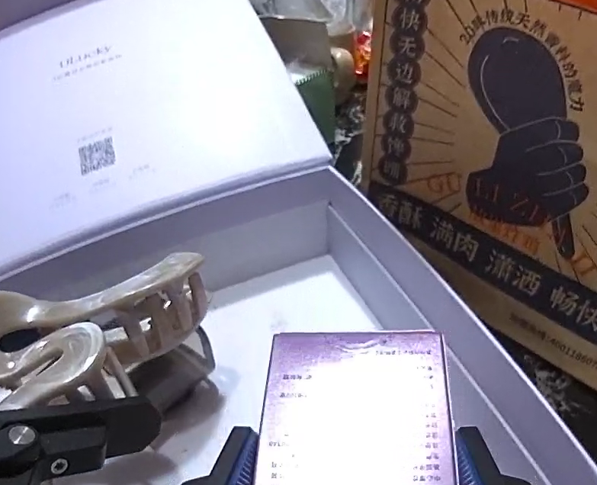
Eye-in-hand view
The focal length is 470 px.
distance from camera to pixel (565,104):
14.0 centimeters
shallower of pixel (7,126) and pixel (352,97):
pixel (7,126)
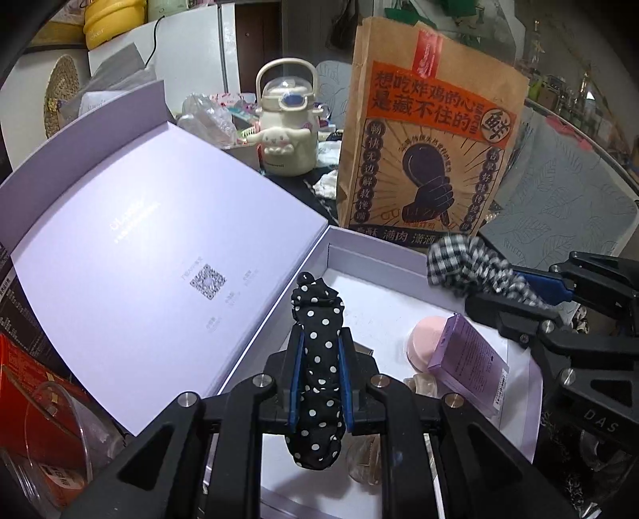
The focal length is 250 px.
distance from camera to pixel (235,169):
20.0 centimeters
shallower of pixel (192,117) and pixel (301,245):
pixel (301,245)
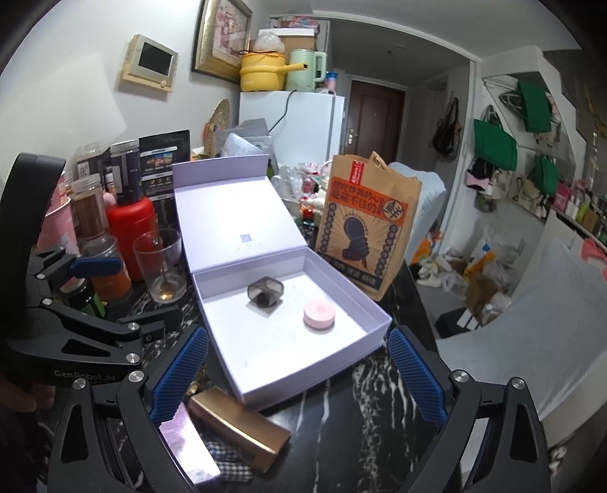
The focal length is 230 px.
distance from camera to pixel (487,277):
140.3 centimeters
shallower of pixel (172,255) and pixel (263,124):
pixel (172,255)
